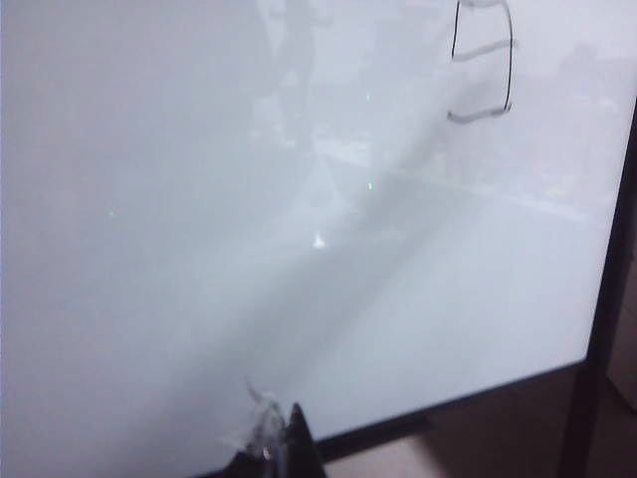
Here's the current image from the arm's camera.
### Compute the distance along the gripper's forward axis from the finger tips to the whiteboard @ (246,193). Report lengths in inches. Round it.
13

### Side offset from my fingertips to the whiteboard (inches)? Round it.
left: 3

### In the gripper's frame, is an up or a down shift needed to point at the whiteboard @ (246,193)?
down

